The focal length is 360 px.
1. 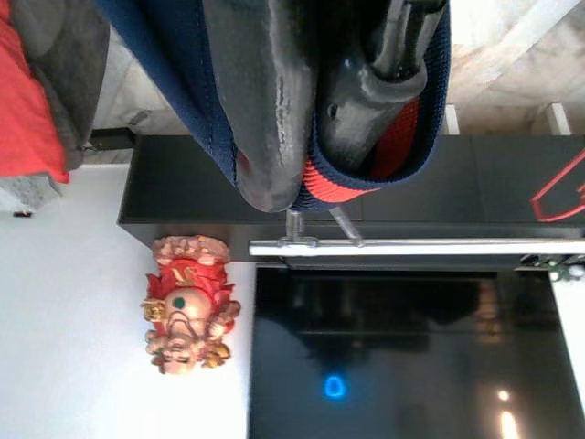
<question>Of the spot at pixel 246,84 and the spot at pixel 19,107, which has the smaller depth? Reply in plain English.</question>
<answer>Pretty sure it's the spot at pixel 246,84.</answer>
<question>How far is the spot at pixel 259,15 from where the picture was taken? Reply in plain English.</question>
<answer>It's roughly 9.4 cm from the lens.</answer>
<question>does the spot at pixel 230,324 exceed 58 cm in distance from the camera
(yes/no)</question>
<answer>Yes.</answer>
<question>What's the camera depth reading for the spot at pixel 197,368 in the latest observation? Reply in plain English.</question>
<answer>Maybe 132.7 cm.</answer>
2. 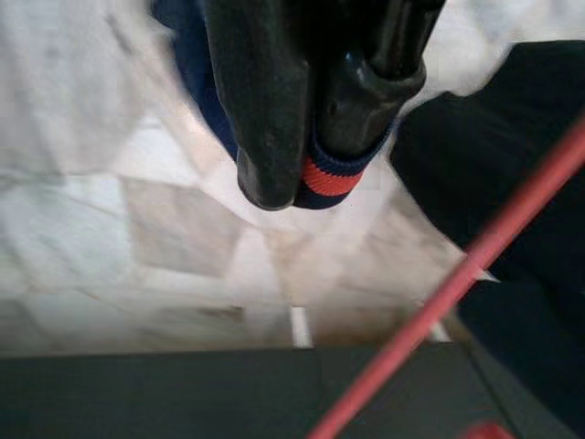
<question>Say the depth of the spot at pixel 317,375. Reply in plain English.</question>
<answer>80.7 cm from the camera.</answer>
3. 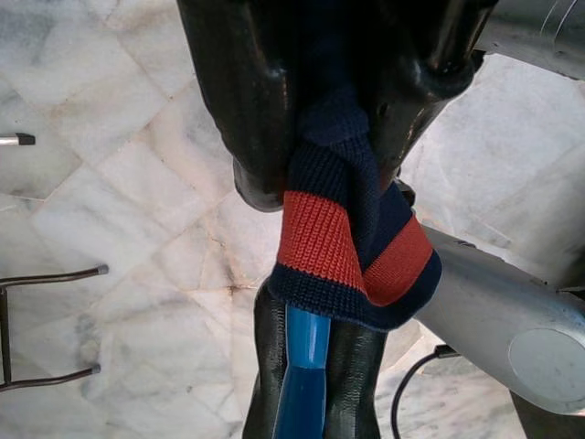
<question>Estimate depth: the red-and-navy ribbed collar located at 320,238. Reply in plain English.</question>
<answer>It's about 6.2 cm away.</answer>
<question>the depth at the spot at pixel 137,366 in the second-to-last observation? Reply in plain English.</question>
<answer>That's 78.8 cm.</answer>
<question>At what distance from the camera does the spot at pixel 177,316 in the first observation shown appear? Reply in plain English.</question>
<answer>Roughly 118.2 cm.</answer>
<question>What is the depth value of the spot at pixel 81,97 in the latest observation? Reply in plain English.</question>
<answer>About 83.1 cm.</answer>
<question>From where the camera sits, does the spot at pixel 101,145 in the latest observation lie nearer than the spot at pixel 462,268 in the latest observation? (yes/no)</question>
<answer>No.</answer>
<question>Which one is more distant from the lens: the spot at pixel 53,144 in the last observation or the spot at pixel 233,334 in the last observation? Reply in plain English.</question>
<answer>It's the spot at pixel 233,334 in the last observation.</answer>
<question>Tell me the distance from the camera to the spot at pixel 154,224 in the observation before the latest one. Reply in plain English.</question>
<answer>Approximately 87.3 cm.</answer>
